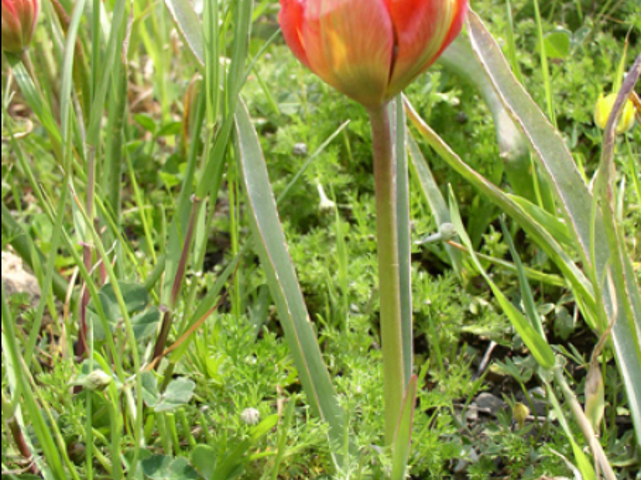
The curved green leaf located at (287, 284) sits 328 mm from the camera.
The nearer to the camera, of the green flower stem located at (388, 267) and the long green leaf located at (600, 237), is the green flower stem.
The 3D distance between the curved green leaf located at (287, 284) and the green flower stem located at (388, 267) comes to 46 mm.
